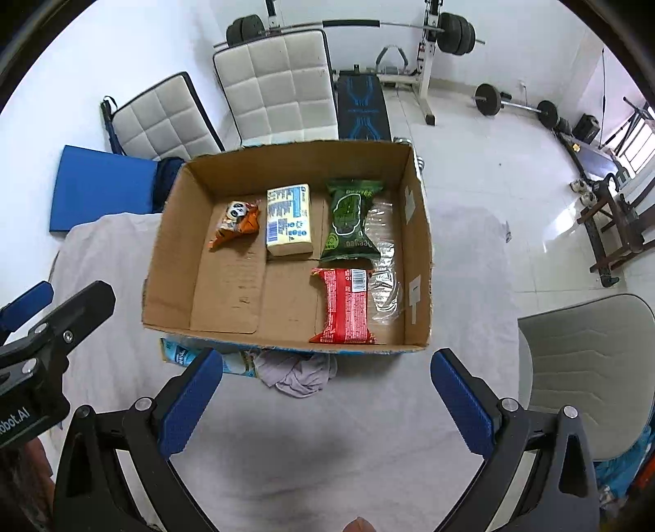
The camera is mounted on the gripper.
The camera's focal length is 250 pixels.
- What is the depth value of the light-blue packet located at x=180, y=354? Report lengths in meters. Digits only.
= 0.311
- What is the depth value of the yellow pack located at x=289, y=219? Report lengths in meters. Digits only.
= 0.319
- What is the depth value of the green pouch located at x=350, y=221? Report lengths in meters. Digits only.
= 0.306
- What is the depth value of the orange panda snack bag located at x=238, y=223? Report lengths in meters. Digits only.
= 0.318
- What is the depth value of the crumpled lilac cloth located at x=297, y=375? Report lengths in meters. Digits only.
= 0.288
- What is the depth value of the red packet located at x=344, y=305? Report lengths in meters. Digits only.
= 0.294
